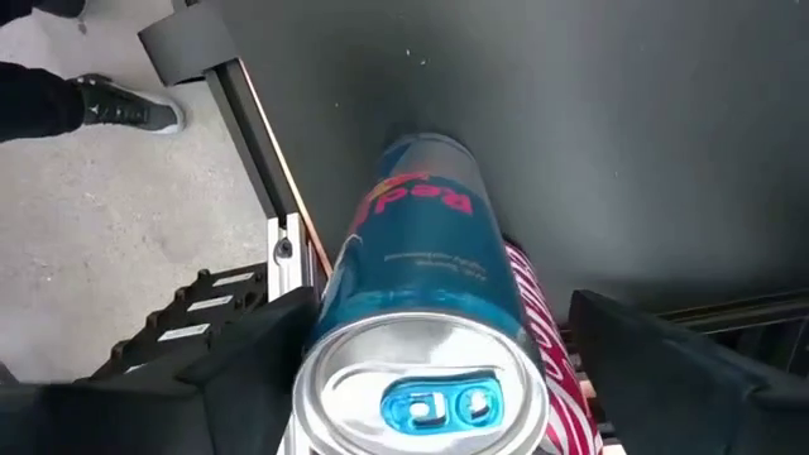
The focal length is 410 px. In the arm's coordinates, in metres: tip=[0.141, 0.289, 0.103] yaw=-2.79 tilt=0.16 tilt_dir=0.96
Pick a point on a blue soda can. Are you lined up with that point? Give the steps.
Blue soda can: at (420, 383)
Where the gripper would land: (444, 299)
Offset right in the image ≈ -0.003 m
Offset up in the image ≈ 0.005 m (as if seen from straight overhead; perspective puts the point's pixel below the landing spot)
Image right, in the arm's axes = (cos(yaw), sin(yaw)) = (cos(-2.79), sin(-2.79)) = (-0.939, -0.344)
Image up, in the arm's axes = (-sin(yaw), cos(yaw)) = (0.344, -0.939)
Move = offset right × image right + offset up × image up = -0.003 × (-0.939, -0.344) + 0.005 × (0.344, -0.939) = (0.005, -0.004) m
New position = tip + move = (0.141, 0.289) + (0.005, -0.004) = (0.146, 0.285) m
Length of the move = √(0.005² + (-0.004)²) = 0.006 m
Lined up (within 0.02 m)? 0.006 < 0.02, so yes
